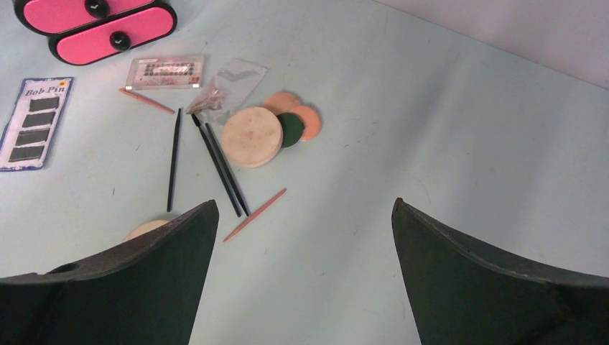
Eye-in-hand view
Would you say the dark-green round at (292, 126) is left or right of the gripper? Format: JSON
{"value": "left"}
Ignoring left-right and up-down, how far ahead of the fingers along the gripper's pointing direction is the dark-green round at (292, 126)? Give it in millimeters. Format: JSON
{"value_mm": 247}
